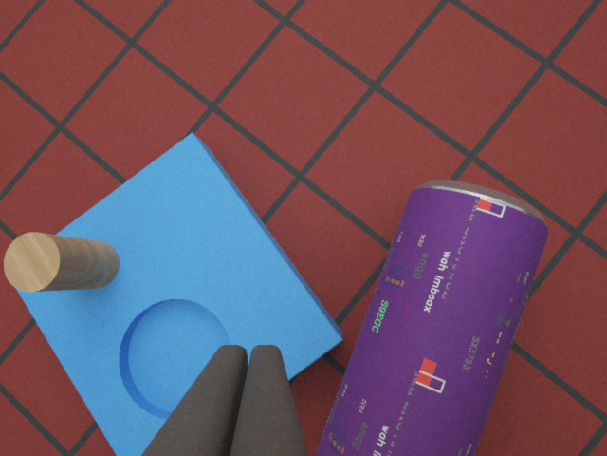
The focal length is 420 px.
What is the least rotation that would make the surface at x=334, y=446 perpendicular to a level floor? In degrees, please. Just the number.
31
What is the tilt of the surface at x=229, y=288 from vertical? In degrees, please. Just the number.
90
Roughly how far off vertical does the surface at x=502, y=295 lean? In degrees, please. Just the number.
65
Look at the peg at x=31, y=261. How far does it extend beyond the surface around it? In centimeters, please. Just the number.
3.9
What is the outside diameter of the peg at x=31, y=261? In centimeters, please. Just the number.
2.1
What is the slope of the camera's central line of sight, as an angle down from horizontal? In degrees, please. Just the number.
82
